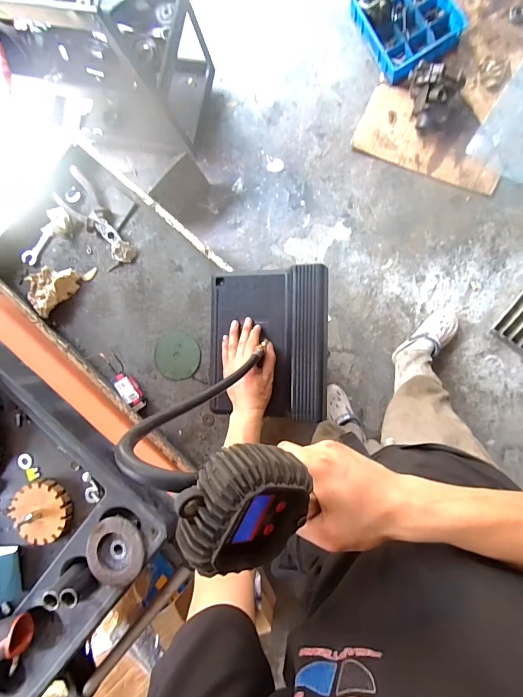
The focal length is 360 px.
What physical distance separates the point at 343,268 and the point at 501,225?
51.9 cm

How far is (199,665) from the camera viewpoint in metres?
0.271

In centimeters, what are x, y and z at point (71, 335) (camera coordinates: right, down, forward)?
(-38.0, -2.5, 71.2)

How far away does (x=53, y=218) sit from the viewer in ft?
2.200

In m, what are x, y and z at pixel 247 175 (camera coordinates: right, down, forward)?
(-0.048, -0.616, 1.269)

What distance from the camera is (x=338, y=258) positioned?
1.256m

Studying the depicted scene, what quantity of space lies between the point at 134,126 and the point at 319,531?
1.402 meters

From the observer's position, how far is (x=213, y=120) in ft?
4.093

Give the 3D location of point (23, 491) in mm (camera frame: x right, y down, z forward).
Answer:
(-346, 208, 516)

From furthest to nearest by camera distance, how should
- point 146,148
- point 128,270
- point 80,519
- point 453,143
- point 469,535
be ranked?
point 146,148
point 453,143
point 128,270
point 80,519
point 469,535

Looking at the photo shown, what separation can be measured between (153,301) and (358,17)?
1171 mm

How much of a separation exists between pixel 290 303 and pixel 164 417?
32.3 cm

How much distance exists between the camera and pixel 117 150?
4.144 feet

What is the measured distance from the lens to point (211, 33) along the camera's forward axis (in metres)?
1.196

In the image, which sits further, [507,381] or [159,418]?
[507,381]

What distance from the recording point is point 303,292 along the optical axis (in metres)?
0.573

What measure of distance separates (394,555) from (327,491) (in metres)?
0.120

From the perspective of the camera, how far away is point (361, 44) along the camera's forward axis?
1168 millimetres

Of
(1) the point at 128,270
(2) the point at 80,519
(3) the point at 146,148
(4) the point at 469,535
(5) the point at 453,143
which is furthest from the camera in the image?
(3) the point at 146,148

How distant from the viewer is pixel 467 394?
1.201 m

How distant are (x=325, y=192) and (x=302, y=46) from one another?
1.616 ft

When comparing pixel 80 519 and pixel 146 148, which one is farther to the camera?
pixel 146 148

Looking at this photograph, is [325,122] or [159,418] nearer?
[159,418]
